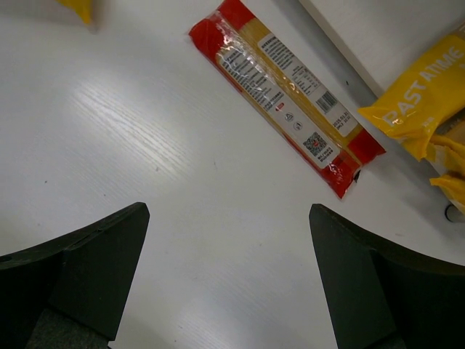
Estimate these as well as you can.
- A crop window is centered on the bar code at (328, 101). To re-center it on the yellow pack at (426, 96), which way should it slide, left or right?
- right
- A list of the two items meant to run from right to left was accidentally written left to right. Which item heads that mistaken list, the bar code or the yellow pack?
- the bar code
